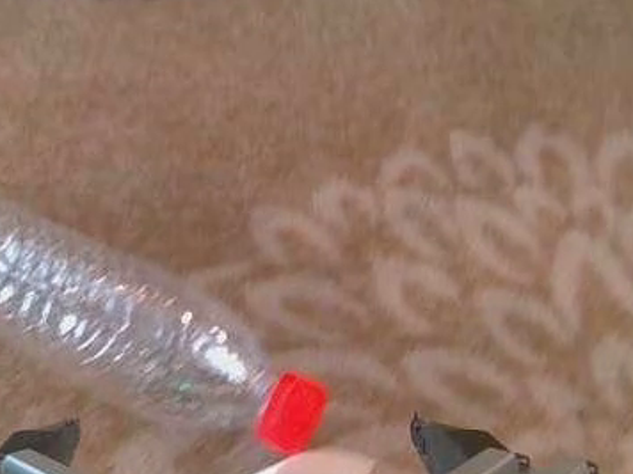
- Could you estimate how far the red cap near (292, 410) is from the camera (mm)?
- Approx. 275 mm
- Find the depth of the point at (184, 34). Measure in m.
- Approx. 0.523 m
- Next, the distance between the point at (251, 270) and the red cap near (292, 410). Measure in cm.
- Approx. 11.8 cm
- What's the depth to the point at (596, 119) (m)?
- Approx. 0.476 m
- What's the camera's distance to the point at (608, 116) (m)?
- Approx. 0.480 m
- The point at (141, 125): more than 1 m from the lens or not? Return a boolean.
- False
